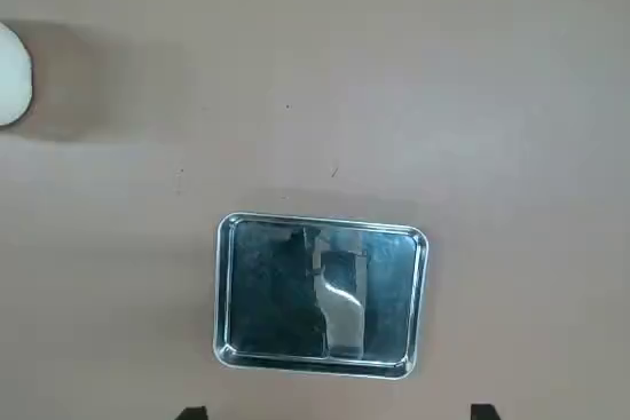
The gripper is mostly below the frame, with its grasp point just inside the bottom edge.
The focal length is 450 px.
tool tip to the tray seen at (321, 296) along axis (cm)	42.0
hand lateral shift for the tray seen at (321, 296) (cm; count right as positive)	-5.4
